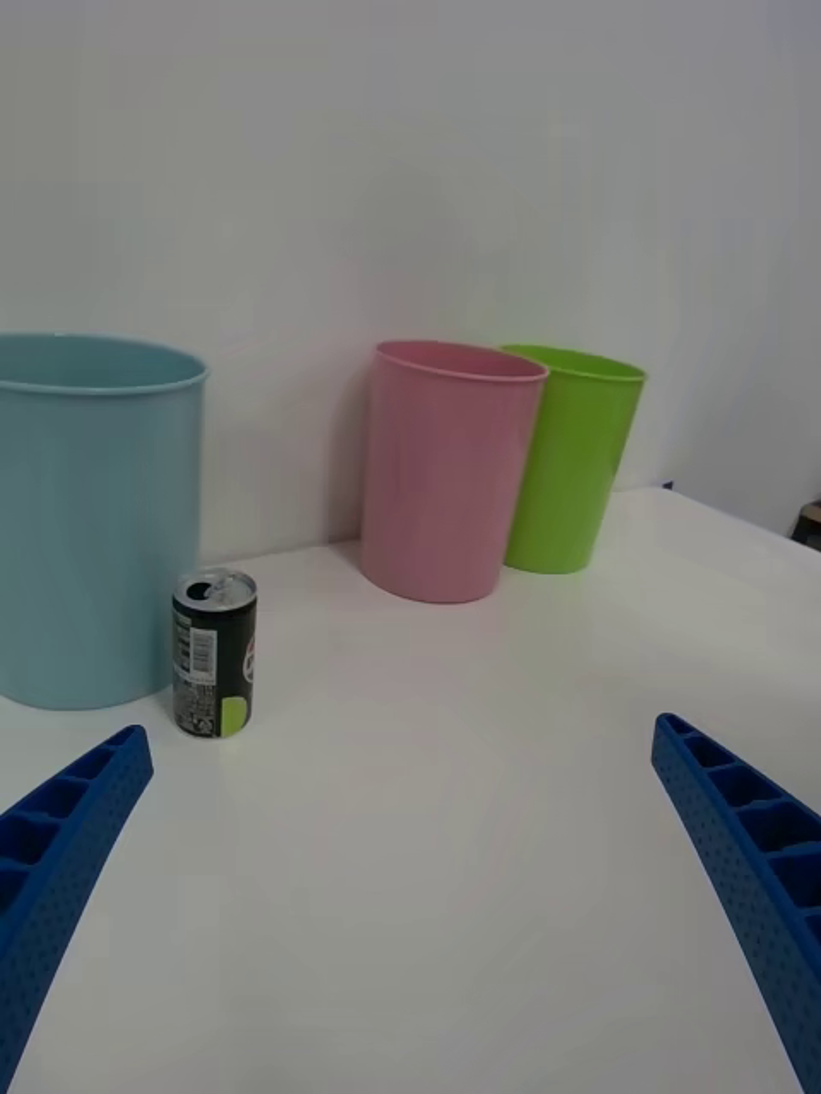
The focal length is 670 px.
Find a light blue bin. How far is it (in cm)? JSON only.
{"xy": [84, 513], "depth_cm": 39.4}
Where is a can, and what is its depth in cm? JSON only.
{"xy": [216, 653], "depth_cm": 41.5}
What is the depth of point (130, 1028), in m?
0.27
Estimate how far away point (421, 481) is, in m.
0.60
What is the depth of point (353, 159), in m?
0.57
